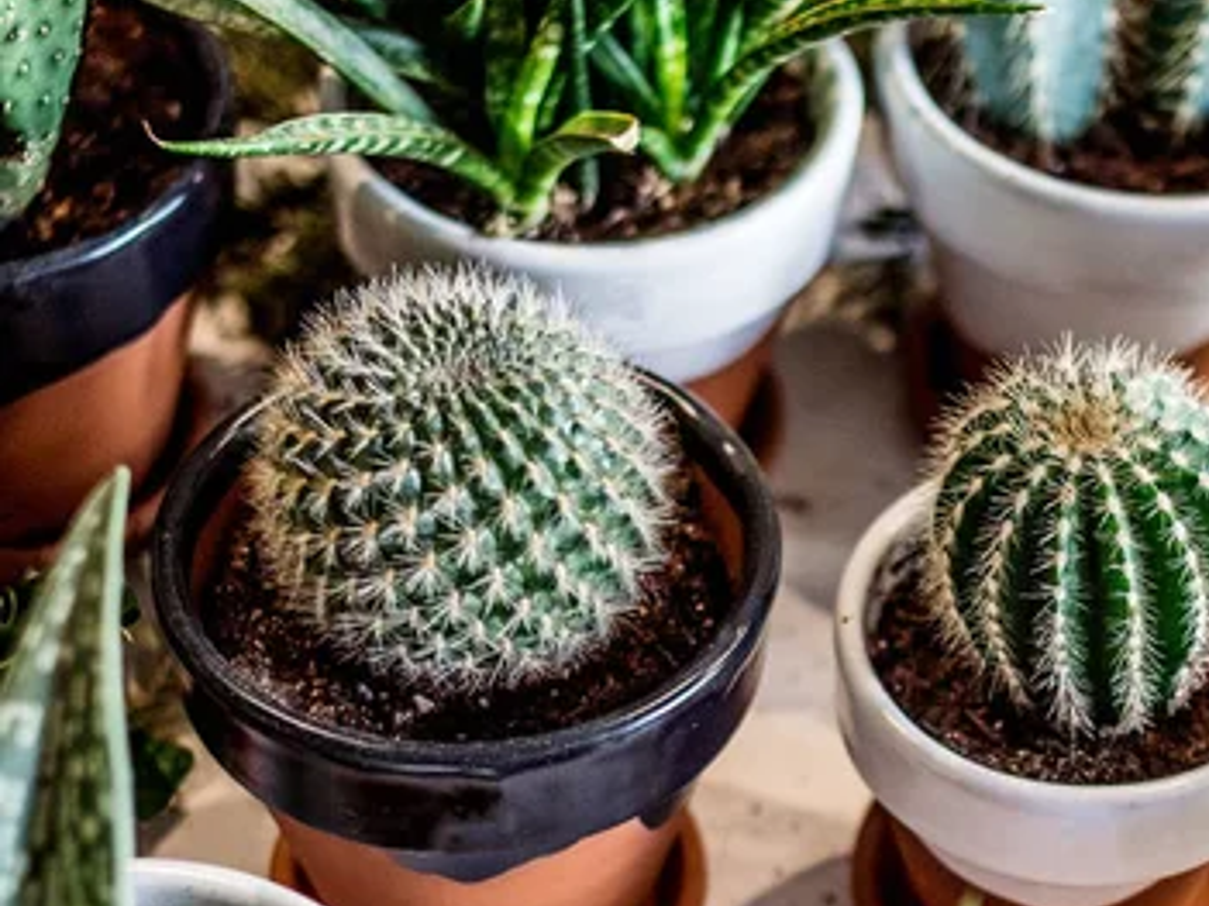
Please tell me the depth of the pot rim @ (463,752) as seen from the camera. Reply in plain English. As far as I can tell, the pot rim @ (463,752) is 57.4 cm from the camera.
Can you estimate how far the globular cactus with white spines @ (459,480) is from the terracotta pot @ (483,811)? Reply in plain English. Measured in 3D, the distance from the terracotta pot @ (483,811) to the globular cactus with white spines @ (459,480) is 5.6 cm.
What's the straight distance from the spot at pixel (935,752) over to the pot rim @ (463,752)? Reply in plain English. Measured point to point, the spot at pixel (935,752) and the pot rim @ (463,752) are 8.5 cm apart.
